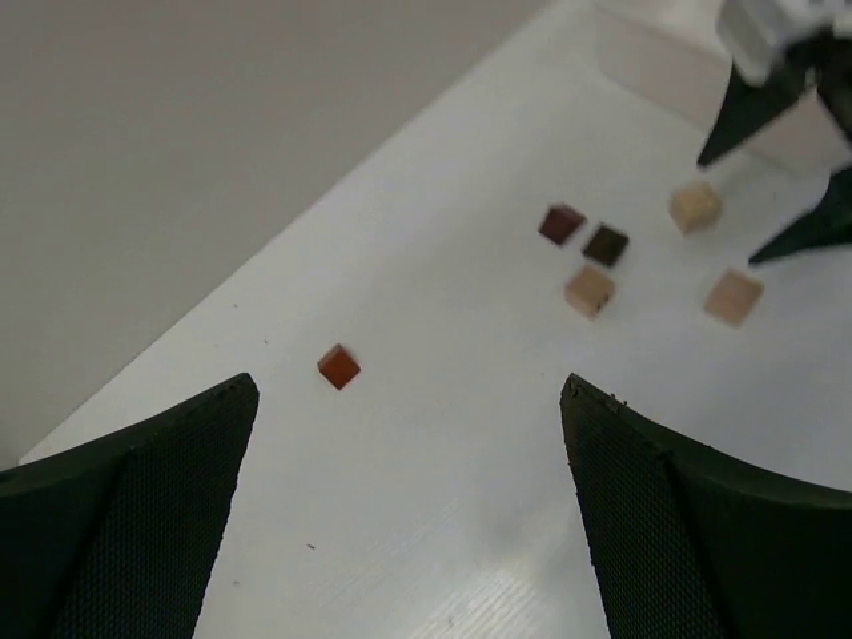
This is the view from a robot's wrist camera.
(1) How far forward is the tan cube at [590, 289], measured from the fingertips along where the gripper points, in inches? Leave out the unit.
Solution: 9.0
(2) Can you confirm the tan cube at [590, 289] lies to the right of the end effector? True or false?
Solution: true
